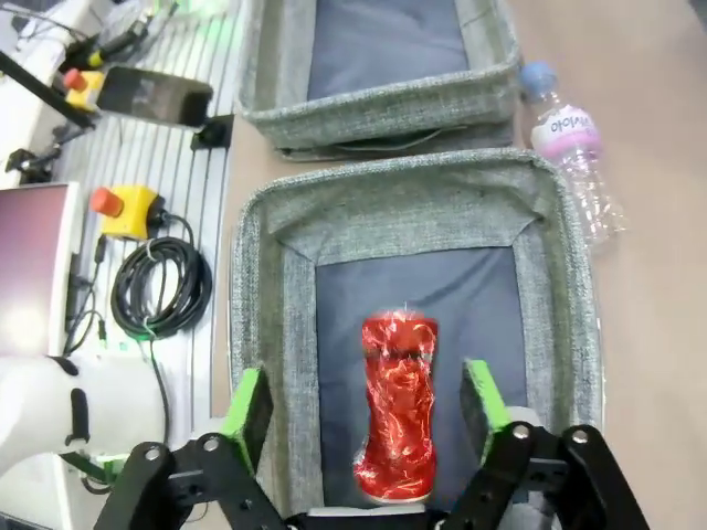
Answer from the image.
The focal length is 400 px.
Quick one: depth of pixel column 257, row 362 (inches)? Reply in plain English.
Seen from the camera, pixel column 257, row 362 lies at a depth of 10.3 inches.
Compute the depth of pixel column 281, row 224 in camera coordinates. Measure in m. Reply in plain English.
Measured from the camera, pixel column 281, row 224 is 0.300 meters away.
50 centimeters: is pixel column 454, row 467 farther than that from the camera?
No
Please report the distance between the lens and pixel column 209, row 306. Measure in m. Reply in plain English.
From the viewpoint of this photo, pixel column 209, row 306 is 0.508 meters away.
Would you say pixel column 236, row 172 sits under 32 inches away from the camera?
Yes
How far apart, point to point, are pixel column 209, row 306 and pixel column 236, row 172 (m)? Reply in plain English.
Measured point to point, pixel column 209, row 306 and pixel column 236, row 172 are 0.209 meters apart.
